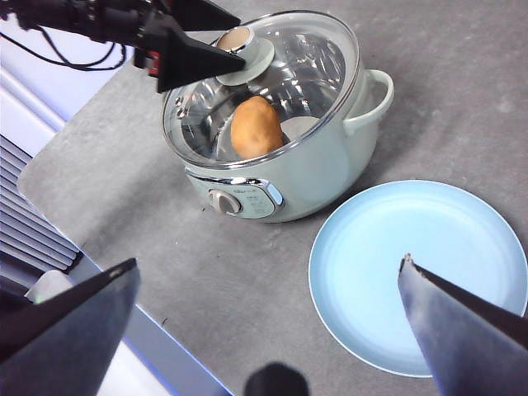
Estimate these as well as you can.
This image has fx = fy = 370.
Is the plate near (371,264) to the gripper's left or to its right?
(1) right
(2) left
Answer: 1
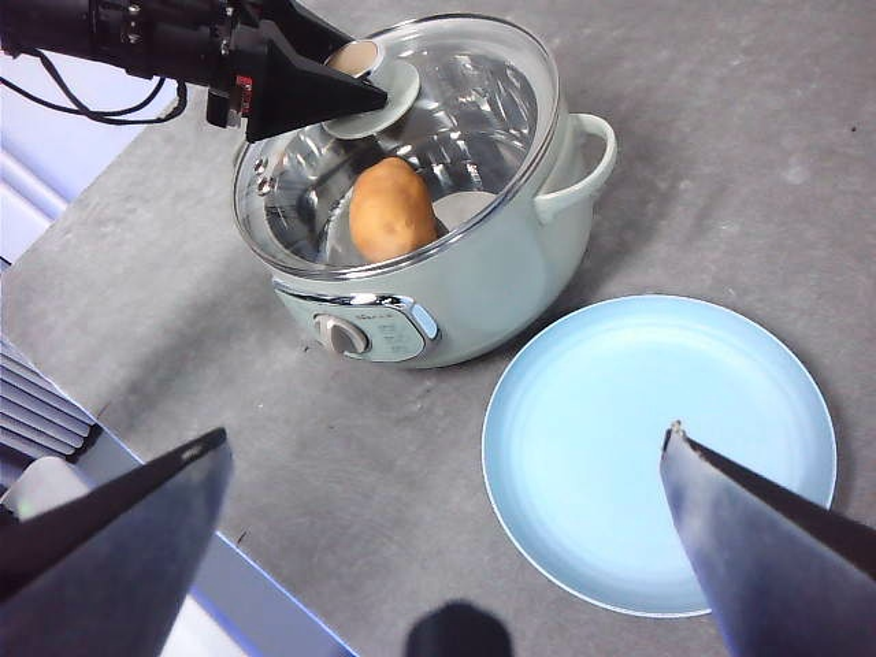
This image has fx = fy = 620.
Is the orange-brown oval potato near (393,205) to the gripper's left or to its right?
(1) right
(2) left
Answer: 2
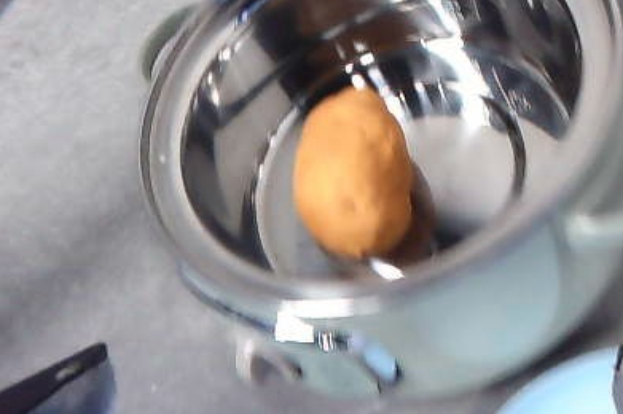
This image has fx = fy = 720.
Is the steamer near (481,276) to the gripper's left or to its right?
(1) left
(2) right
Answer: 2
